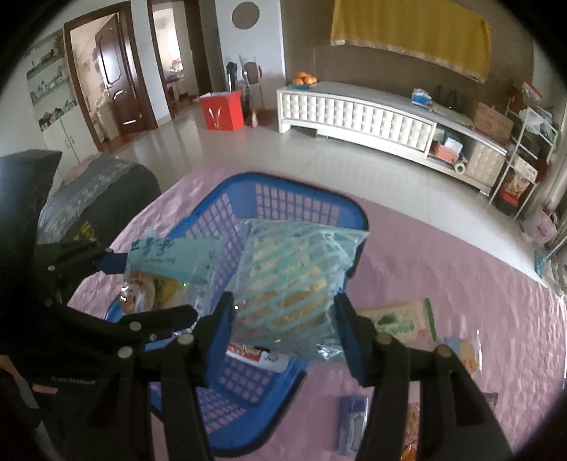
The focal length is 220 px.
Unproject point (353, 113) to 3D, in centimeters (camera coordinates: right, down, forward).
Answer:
(45.9, -85.0, 121.1)

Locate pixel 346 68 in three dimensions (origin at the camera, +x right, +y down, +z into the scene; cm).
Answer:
(47.5, -132.8, 123.3)

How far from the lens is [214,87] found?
2.56m

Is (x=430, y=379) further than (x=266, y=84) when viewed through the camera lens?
No

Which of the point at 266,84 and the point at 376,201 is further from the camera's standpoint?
the point at 266,84

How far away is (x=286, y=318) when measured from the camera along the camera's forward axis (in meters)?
0.10

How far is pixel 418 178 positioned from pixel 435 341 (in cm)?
127.0

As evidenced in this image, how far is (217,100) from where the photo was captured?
1488mm

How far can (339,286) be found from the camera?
103 mm

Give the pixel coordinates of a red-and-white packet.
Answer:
(251, 353)

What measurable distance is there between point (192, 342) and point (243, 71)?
7.053ft

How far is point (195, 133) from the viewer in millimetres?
1819

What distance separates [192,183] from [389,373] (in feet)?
1.72

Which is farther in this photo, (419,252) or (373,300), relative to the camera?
(419,252)

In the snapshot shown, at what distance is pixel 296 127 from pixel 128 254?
1.81m

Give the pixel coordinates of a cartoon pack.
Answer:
(464, 354)

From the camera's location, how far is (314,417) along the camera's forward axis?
0.613ft

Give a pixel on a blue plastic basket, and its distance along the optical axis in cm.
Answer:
(283, 191), 25.4 cm

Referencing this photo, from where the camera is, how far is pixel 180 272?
5.38 inches

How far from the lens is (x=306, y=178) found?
120.2cm

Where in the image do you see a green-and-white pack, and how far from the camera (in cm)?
[400, 323], 24.0 cm

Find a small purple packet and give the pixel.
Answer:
[350, 426]
